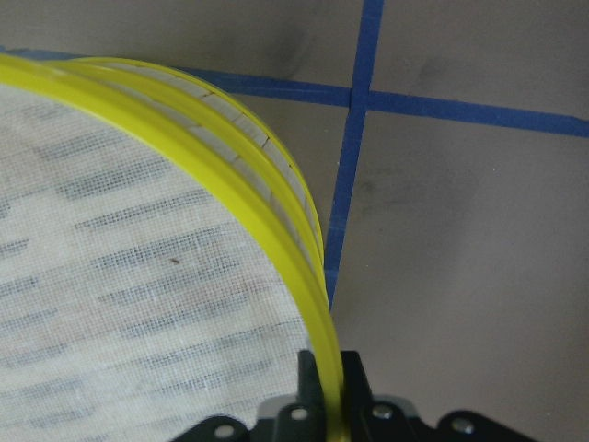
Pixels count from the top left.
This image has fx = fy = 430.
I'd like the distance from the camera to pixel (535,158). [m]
0.234 m.
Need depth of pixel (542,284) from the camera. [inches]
10.2 in.
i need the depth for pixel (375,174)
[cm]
24.0 cm.
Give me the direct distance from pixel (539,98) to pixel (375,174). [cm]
9.4 cm.
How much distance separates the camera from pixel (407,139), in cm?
23.3 cm.
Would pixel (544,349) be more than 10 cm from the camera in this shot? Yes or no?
Yes.
